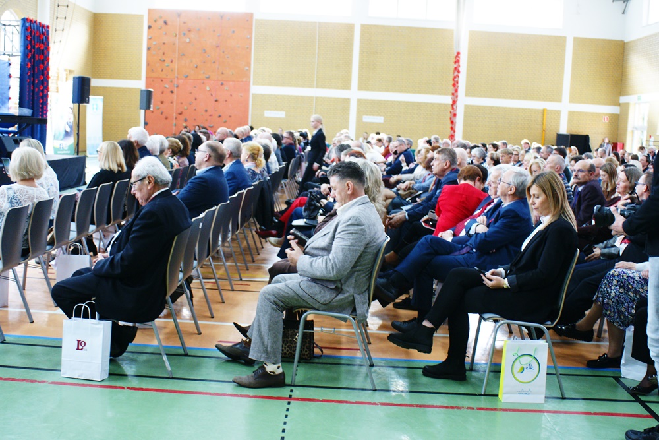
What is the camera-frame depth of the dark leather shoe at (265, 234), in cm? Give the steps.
Opposite edges: (255, 232), (279, 232)
Physical size across the line of sight ≈ 26.6 cm
Size in the image = 279 − 255 = 24 px
Focal length ≈ 770 px
Distance from the camera = focal length × physical size / size in the image = 770 × 26.6 / 24 = 853.4 cm
